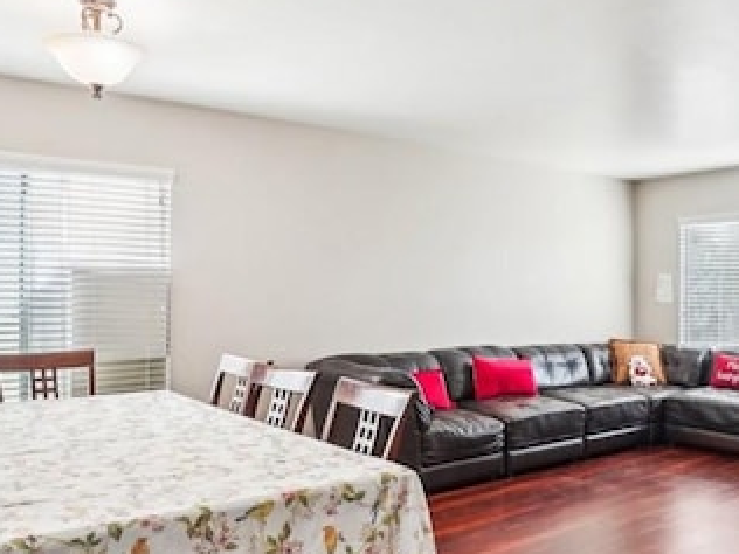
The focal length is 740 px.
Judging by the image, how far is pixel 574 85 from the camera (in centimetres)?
402

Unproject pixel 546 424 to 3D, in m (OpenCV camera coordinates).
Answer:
(1.26, 1.04, 5.12)

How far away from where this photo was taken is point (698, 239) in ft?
22.1

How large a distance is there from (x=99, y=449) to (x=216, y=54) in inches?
81.5

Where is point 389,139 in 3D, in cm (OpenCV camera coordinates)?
(18, -105, 568)

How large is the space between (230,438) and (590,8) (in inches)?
84.5

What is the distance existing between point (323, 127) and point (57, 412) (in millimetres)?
2840

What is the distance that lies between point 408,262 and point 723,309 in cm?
305

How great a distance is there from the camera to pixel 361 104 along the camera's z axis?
464cm

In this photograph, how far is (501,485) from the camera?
189 inches

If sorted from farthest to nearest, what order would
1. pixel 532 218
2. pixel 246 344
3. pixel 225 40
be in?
pixel 532 218, pixel 246 344, pixel 225 40

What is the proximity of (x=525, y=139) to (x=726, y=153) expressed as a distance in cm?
172

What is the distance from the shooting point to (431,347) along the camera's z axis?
596cm

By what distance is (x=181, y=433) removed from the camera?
2.75 meters

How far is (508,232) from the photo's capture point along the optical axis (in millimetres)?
6414

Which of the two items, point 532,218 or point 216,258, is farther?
point 532,218

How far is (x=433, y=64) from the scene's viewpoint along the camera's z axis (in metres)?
3.77

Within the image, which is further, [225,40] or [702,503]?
[702,503]

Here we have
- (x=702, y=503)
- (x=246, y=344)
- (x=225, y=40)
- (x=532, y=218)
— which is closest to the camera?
(x=225, y=40)

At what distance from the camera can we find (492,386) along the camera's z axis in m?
5.70

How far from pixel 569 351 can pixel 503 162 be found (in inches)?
69.9

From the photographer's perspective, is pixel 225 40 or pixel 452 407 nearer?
pixel 225 40

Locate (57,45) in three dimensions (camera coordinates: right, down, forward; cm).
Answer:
(-112, -85, 291)
